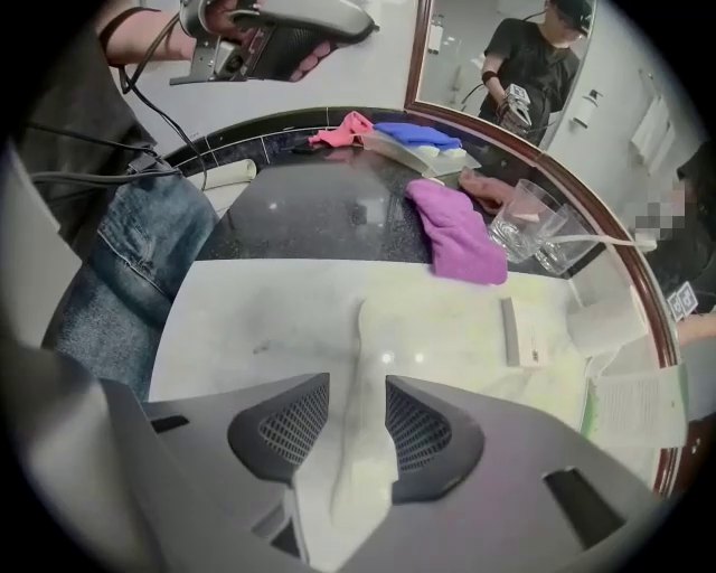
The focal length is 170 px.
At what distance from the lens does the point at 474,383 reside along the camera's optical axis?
0.398ft

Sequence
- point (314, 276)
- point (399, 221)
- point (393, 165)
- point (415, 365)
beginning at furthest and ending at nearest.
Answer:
point (393, 165)
point (399, 221)
point (314, 276)
point (415, 365)

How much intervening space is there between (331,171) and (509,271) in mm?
345

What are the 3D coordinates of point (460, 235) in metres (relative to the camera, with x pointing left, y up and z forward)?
(-0.102, 0.057, 0.154)

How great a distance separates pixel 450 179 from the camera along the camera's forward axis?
10.96 inches

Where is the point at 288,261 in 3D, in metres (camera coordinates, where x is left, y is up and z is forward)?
(0.080, 0.034, 0.178)

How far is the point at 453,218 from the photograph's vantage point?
0.173m

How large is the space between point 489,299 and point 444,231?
0.298 ft

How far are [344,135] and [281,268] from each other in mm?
428

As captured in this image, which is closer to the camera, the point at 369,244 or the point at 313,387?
the point at 313,387

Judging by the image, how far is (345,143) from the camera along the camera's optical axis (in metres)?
0.362

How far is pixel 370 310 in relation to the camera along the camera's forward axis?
15.3 centimetres

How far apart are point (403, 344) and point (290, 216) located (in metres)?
0.216

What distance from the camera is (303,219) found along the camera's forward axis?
212 millimetres

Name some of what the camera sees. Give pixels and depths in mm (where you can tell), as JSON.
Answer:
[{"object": "white bench", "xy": [258, 301], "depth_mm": 153}, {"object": "toothbrush", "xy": [364, 335], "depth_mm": 142}, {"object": "glass cup", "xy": [524, 229]}]

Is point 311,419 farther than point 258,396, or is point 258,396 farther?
point 311,419

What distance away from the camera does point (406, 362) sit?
0.431 ft

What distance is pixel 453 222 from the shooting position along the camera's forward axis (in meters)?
0.168
